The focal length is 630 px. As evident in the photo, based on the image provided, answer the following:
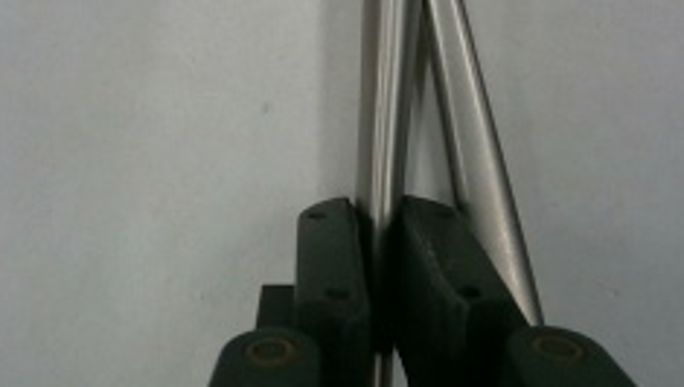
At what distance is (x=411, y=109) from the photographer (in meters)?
0.094

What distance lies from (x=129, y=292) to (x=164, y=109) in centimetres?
3.3

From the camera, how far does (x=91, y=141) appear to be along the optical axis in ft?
0.361

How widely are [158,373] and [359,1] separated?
7.4 centimetres

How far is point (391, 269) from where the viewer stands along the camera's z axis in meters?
0.094

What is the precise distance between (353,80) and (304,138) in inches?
0.54

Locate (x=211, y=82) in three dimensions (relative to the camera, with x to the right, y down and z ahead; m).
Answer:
(-0.023, -0.019, 0.109)

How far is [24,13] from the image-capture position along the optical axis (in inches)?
4.27

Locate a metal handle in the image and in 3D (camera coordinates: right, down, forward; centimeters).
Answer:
(388, 120), at (0.7, -1.1, 9.3)

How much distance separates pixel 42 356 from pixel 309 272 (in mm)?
64

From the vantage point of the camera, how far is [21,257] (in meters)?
0.111

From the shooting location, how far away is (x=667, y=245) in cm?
11.2

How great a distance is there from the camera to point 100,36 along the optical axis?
0.357 feet

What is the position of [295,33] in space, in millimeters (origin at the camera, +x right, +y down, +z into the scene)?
(-8, -27, 109)

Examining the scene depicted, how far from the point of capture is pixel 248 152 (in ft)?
0.362
